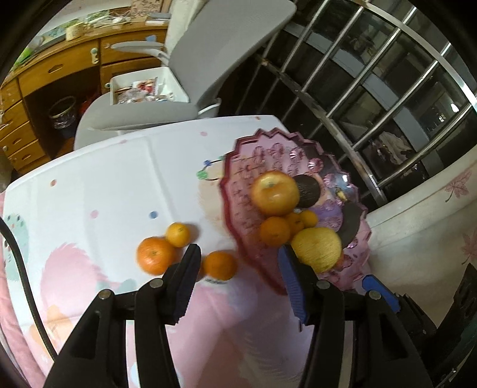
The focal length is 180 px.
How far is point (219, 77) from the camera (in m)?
0.35
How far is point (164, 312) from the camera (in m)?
0.06
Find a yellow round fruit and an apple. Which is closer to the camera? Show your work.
Yellow round fruit: at (317, 247), depth ≈ 19.5 cm
Apple: at (275, 194), depth ≈ 22.4 cm
Comparison: 19.5 < 22.4
Closer: yellow round fruit
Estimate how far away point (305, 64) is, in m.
0.41
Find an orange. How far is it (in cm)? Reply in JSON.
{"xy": [154, 253], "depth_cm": 18.0}
